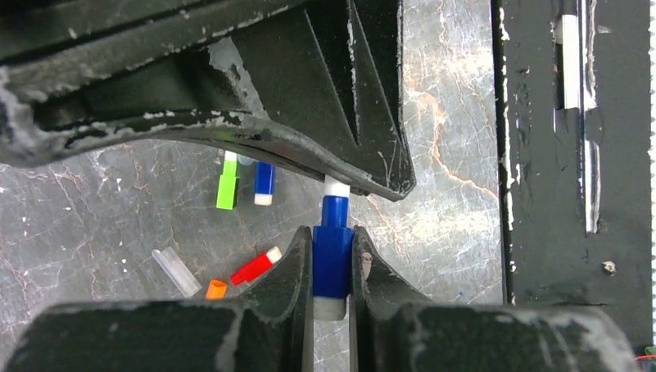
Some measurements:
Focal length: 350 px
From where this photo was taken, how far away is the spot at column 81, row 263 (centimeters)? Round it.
approx. 27 cm
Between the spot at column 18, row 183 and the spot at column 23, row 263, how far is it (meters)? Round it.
approx. 0.06 m
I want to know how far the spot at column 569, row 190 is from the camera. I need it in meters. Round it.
approx. 0.27 m
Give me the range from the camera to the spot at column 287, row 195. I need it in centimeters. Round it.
approx. 27 cm
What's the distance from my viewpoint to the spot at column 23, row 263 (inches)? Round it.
approx. 11 in
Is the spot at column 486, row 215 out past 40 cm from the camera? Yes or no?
no
